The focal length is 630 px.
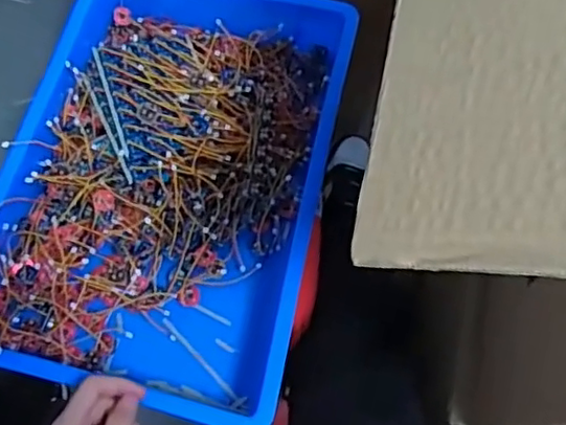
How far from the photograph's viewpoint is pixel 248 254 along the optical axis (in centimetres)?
61.8

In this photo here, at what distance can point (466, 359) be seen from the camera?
616mm

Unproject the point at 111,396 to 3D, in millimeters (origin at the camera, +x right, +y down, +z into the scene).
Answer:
(-133, 141, 481)

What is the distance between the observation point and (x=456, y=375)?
2.030 feet

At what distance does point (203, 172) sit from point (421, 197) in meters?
0.38

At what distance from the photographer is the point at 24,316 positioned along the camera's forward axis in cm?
56.3

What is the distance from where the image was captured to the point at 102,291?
587 mm

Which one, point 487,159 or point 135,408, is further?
point 135,408

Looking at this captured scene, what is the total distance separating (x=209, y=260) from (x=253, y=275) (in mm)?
45

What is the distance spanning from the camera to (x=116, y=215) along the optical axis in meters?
0.61

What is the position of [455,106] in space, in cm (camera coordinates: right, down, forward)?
(7.2, -4.5, 27.7)

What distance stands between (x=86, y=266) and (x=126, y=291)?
45 mm

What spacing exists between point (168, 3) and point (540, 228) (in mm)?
571

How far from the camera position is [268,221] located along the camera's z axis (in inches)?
24.73

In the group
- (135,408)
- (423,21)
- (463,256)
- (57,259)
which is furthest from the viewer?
(57,259)

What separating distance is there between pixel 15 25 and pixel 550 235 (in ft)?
4.41

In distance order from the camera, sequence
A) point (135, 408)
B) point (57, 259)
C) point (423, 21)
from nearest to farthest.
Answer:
point (423, 21) → point (135, 408) → point (57, 259)

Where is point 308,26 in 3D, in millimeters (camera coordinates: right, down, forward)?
(26, -206, 702)

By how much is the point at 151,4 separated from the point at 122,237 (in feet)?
0.91

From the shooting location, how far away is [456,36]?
291 millimetres

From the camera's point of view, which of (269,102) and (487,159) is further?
(269,102)

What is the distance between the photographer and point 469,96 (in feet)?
0.91
